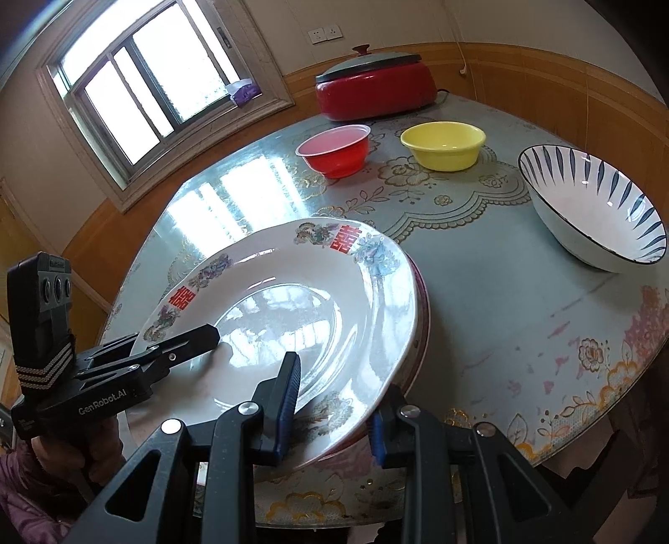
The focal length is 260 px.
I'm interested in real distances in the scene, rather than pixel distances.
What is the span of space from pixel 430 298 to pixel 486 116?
0.490m

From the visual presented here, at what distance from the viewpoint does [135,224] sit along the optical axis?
4.726 ft

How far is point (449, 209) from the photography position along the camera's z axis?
24.7cm

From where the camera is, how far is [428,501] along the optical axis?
0.134 ft

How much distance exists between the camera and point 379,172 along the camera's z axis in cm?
33.9

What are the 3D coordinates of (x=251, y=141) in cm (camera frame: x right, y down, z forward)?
(-44.8, -86.2, 125.2)

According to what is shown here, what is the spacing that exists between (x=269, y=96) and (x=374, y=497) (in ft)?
5.139

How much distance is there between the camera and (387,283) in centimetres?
13.2

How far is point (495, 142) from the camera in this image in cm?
30.3

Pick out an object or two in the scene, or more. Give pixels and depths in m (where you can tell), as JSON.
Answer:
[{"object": "pink-rimmed plate", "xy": [420, 318]}, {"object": "white plate", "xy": [293, 318], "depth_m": 0.171}]

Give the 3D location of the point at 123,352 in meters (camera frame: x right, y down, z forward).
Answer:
(-0.167, 0.050, 0.155)

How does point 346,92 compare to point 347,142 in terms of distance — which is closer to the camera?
point 347,142

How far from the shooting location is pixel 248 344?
0.169 m

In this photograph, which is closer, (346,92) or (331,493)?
(331,493)

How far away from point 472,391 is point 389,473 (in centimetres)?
7.5

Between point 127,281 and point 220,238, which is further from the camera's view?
point 127,281

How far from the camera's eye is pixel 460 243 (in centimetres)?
21.6

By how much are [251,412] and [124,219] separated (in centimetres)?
205.9
